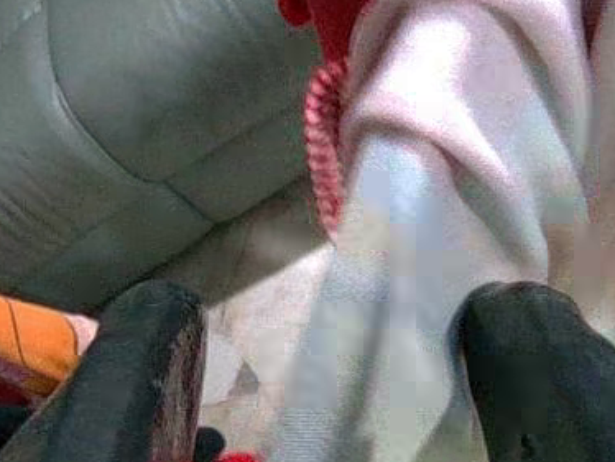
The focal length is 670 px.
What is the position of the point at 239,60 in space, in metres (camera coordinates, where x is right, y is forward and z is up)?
(-0.075, 0.730, 0.185)

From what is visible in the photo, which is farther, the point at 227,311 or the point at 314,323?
the point at 227,311

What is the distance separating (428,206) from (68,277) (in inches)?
34.67

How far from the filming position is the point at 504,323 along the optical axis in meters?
0.085

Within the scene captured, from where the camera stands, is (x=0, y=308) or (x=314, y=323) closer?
(x=314, y=323)

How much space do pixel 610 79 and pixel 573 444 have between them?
0.081m

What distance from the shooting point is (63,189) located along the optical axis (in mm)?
763

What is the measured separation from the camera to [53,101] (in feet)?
2.417

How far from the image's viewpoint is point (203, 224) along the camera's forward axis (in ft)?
3.170

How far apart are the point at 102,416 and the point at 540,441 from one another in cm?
4.6

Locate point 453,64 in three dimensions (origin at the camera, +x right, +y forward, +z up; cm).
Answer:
(2.2, 10.0, 2.5)

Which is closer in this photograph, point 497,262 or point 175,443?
point 175,443

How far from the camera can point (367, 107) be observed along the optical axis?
97 millimetres

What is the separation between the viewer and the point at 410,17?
10.7 cm

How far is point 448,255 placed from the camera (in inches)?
3.74

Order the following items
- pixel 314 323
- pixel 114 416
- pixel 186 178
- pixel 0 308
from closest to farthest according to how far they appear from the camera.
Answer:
pixel 114 416, pixel 314 323, pixel 0 308, pixel 186 178

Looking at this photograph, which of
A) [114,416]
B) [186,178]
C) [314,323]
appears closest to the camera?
[114,416]

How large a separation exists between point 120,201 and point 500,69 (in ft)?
2.486

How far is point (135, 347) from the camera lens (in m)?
0.073

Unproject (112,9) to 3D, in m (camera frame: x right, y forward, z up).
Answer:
(-0.221, 0.753, 0.250)

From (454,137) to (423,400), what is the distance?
0.123 feet

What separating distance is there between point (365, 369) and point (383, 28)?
0.056 metres

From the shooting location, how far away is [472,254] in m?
0.100
